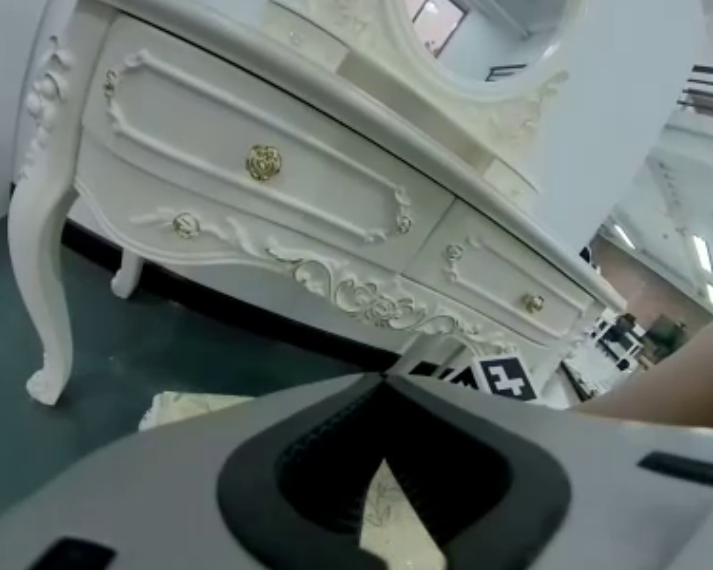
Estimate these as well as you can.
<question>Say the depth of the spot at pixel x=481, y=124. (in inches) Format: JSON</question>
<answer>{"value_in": 23}</answer>
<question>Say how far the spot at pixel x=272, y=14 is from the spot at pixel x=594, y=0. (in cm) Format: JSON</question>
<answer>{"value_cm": 86}</answer>
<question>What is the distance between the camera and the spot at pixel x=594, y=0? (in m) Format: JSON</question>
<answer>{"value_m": 0.39}</answer>
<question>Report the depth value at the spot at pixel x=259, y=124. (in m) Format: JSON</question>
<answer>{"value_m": 0.22}</answer>
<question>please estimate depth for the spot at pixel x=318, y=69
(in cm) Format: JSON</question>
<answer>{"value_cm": 19}</answer>
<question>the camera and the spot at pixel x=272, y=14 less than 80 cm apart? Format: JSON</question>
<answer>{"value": true}</answer>
